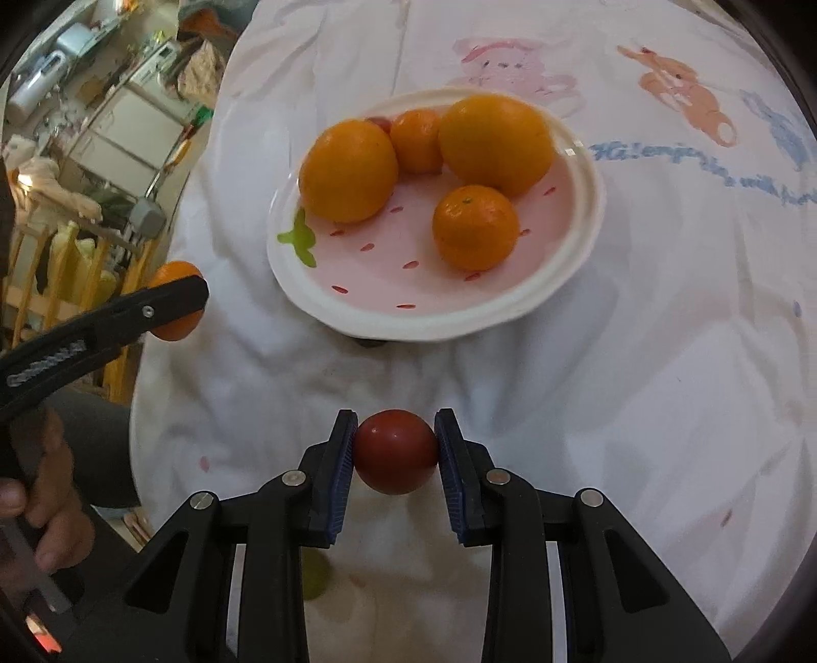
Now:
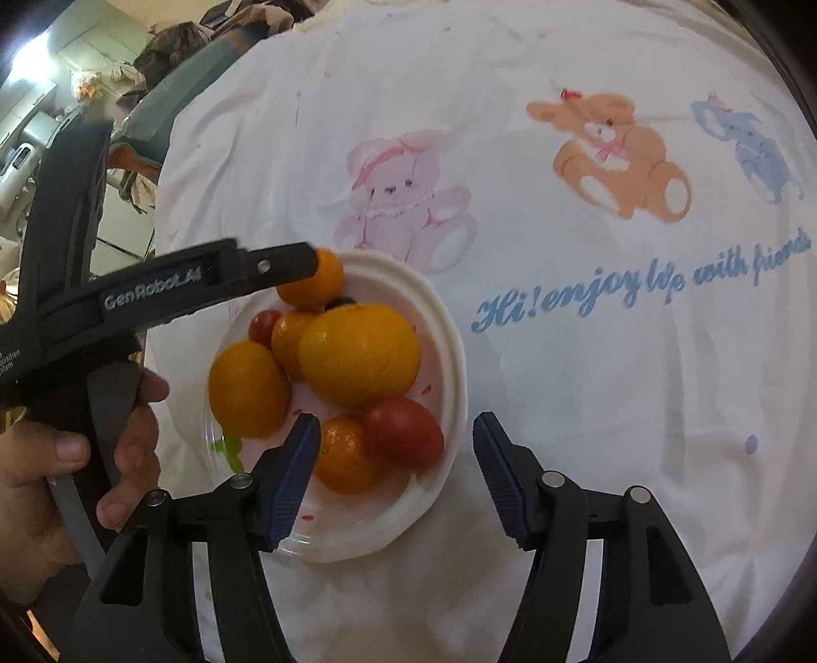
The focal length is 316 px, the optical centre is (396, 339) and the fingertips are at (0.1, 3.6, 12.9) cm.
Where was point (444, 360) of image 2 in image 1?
[571, 167]
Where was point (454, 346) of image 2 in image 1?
[582, 155]
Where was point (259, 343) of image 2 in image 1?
[378, 126]
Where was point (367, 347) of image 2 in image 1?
[516, 124]
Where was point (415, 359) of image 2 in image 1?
[548, 156]
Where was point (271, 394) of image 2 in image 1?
[384, 173]
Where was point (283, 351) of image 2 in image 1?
[404, 136]
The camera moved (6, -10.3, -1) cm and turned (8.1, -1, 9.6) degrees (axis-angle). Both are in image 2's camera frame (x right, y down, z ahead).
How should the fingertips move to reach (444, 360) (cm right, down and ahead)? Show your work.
Same point in image 1: (571, 167)
Lens distortion: too large to triangulate
Estimated depth ≈ 15.6 cm
Right of the camera = (x − centre x) × depth ÷ focal length = (444 − 396) × 15.6 ÷ 316 = 2.4 cm
Down from the camera = (y − centre y) × depth ÷ focal length = (360 − 339) × 15.6 ÷ 316 = 1.0 cm
Offset = (right, down, depth) − fingertips = (2.4, 1.0, 15.6) − (0.1, 3.6, 12.9) = (2.3, -2.6, 2.7) cm
Between the fingers? no
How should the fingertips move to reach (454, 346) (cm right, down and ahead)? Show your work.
Same point in image 1: (582, 155)
Lens distortion: too large to triangulate
Estimated depth ≈ 15.1 cm
Right of the camera = (x − centre x) × depth ÷ focal length = (454 − 396) × 15.1 ÷ 316 = 2.8 cm
Down from the camera = (y − centre y) × depth ÷ focal length = (346 − 339) × 15.1 ÷ 316 = 0.3 cm
Offset = (right, down, depth) − fingertips = (2.8, 0.3, 15.1) − (0.1, 3.6, 12.9) = (2.7, -3.3, 2.2) cm
Between the fingers? no
